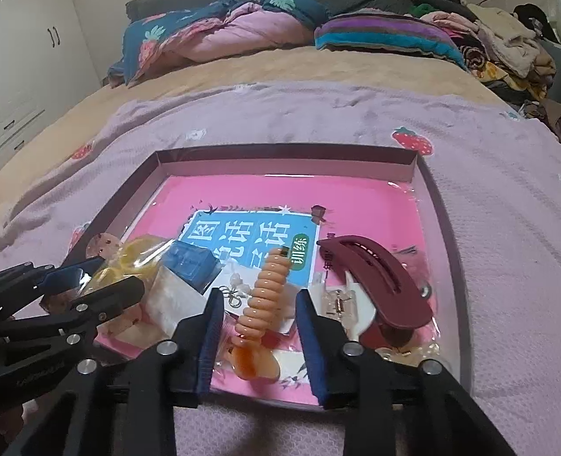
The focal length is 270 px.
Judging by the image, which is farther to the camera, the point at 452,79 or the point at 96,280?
the point at 452,79

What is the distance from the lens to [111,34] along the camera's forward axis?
5.303 feet

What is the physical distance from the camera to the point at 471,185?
0.775ft

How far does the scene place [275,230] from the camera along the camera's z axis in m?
0.227

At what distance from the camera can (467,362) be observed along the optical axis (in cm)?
10.5

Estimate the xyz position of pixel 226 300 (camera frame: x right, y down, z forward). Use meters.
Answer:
(-0.036, 0.049, 0.173)

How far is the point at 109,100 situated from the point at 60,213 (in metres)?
0.883

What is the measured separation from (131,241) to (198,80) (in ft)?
2.464

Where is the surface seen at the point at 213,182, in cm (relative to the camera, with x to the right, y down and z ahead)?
(-7.5, -5.1, 29.3)

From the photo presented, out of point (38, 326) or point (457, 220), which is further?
point (457, 220)

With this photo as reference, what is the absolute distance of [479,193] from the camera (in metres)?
0.227

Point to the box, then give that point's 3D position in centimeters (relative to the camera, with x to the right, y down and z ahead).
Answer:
[444,223], at (12.4, -0.4, 17.6)

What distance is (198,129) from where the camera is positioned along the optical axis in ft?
1.285

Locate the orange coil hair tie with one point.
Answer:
(266, 293)

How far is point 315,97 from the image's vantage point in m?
0.437

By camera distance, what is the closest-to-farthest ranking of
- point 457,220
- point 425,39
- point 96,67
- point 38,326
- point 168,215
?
point 38,326, point 457,220, point 168,215, point 425,39, point 96,67

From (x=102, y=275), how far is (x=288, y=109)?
1.185 ft

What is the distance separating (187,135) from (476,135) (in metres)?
0.450

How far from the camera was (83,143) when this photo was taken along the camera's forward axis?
537 millimetres
